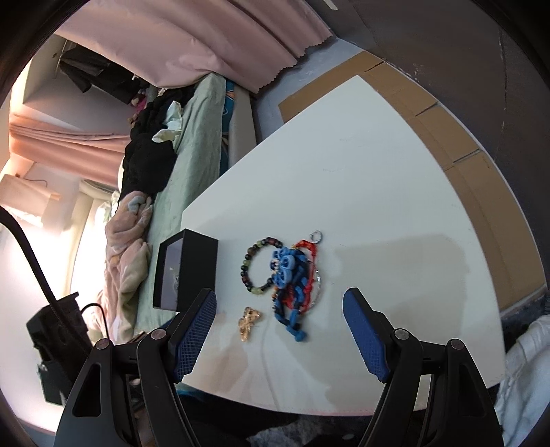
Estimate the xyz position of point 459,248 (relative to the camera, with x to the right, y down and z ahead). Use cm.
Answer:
(12.9, 0.8, 11.0)

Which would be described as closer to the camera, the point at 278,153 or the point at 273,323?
the point at 273,323

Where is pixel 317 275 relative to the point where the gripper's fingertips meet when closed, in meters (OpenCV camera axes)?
(0.035, -0.001, 0.061)

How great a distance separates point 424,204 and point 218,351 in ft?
0.953

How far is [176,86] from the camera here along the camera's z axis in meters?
1.009

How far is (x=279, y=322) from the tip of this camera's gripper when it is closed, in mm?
90

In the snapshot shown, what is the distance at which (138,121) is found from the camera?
964 millimetres

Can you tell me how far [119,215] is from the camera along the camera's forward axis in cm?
57.2

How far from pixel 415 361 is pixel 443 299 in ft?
0.290

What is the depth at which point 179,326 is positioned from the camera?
0.259 feet

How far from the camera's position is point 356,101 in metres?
0.208

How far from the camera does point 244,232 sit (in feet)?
0.925

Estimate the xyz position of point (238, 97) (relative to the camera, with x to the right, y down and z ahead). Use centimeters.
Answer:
(-24.9, -86.9, 110.5)

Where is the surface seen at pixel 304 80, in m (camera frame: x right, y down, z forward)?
(0.168, -1.014, 1.094)

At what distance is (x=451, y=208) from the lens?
0.119m

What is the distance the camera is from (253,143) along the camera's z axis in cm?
96.2

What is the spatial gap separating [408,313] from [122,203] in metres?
0.864

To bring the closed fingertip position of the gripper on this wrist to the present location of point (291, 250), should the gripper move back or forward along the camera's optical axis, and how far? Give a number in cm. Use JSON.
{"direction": "forward", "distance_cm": 7.2}

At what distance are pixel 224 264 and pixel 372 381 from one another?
0.782ft

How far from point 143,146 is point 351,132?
85.8 centimetres

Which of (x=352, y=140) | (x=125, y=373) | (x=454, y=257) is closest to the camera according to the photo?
(x=125, y=373)

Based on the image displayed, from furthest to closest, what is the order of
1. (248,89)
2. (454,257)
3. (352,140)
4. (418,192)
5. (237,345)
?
(248,89)
(237,345)
(352,140)
(418,192)
(454,257)

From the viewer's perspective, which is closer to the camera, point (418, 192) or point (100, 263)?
point (418, 192)

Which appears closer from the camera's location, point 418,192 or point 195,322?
point 195,322

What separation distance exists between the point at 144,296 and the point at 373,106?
0.667 metres

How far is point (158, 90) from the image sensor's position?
1.633m

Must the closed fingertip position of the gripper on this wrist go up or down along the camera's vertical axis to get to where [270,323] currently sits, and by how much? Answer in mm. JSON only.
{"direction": "down", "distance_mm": 55}
